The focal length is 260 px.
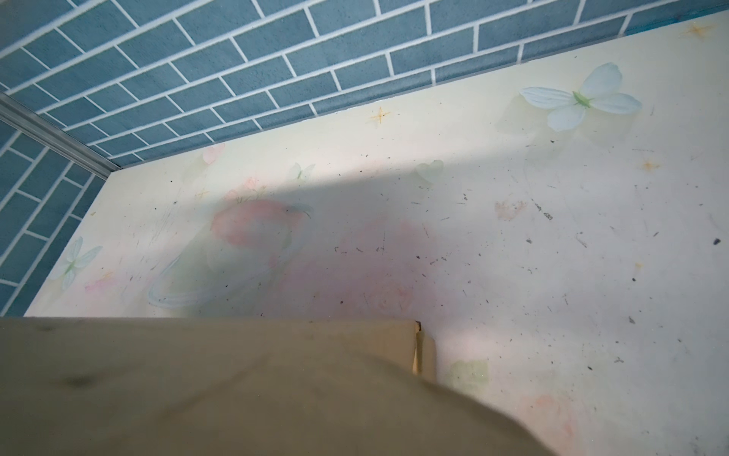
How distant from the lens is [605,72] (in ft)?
1.03

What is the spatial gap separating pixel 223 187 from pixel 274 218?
0.14m

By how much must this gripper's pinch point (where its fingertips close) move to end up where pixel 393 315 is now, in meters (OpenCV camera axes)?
(0.024, 0.023, 0.166)

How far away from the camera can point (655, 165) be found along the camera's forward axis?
24.9 cm

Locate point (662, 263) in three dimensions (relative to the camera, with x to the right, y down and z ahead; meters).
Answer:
(0.243, 0.019, 0.214)

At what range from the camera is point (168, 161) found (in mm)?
540

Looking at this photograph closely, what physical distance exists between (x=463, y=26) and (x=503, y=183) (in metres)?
0.23

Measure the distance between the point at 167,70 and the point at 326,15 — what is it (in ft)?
0.96

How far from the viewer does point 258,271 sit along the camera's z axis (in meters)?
0.34

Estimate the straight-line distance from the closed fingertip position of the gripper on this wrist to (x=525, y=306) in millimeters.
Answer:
194

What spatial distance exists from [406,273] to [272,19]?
1.235 feet

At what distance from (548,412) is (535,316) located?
0.07 metres

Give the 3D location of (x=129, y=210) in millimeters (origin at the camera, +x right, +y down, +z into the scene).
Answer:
(-474, -52, 502)

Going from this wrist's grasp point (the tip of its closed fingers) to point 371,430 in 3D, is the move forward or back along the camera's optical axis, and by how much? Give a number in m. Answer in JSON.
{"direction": "back", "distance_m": 0.026}

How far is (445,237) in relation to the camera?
0.922 ft

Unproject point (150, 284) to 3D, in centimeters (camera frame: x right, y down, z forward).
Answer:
(-33.8, 6.5, 39.2)

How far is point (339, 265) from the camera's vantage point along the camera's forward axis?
1.004 feet

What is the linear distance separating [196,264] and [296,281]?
0.18 m

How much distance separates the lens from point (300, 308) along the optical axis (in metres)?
0.30

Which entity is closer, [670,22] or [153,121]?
[670,22]

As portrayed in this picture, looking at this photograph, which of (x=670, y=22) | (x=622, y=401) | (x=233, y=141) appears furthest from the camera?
(x=233, y=141)

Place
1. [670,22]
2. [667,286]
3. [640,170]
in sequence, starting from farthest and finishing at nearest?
[670,22] > [640,170] > [667,286]

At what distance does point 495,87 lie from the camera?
0.35m

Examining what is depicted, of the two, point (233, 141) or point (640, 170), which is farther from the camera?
point (233, 141)

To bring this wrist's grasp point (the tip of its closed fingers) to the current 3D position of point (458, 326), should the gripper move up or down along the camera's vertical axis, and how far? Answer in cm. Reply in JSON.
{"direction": "down", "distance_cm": 2.5}

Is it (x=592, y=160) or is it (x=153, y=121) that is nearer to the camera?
(x=592, y=160)

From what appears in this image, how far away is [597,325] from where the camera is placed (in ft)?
0.68
